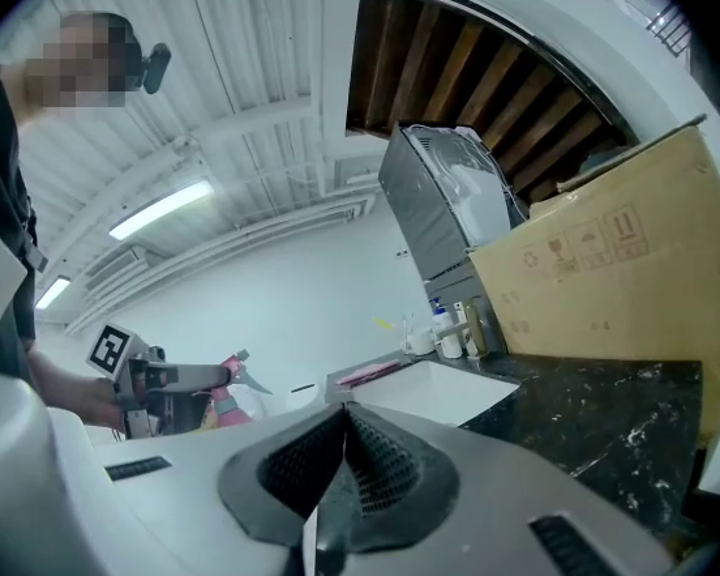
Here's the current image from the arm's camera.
Of the point at [244, 195] and the pink bottle near [228, 404], the lower depth value goes to the pink bottle near [228, 404].
Along the camera's viewing axis, the point at [185, 201] is 1.34 metres out.
The depth of the point at [214, 263] is 2.51 metres.
The point at [365, 242] is farther from the camera than the point at [243, 199] by 0.83 metres.
The point at [273, 402] lies at roughly 2.28 metres from the camera.
In camera coordinates, the point at [408, 148] has a depth of 0.95 metres.
The pink bottle near [228, 404] and the point at [185, 201] are 2.03 metres apart.
The segment joining the point at [214, 263] and the point at [243, 199] has a length of 1.08 metres.
